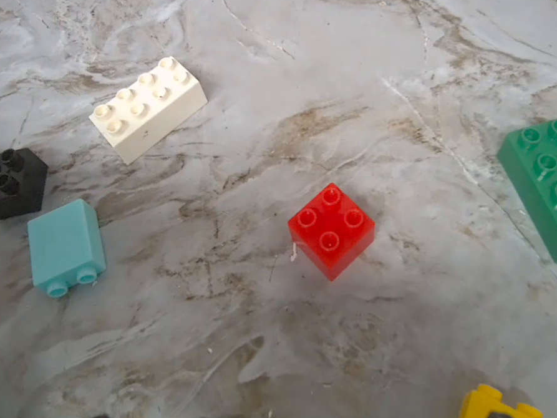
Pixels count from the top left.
Prompt: Can you confirm whether the white brick at pixel (150, 108) is narrower than 0.056m? Return a boolean.
Response: True

Prompt: Would the white brick at pixel (150, 108) have to shift to the right or to the left to be centred horizontally in the shot?
Response: right

Prompt: Which way along the image's horizontal axis does the red brick at pixel (330, 228) need to go to meet the white brick at pixel (150, 108)? Reply with left or right.
Response: left

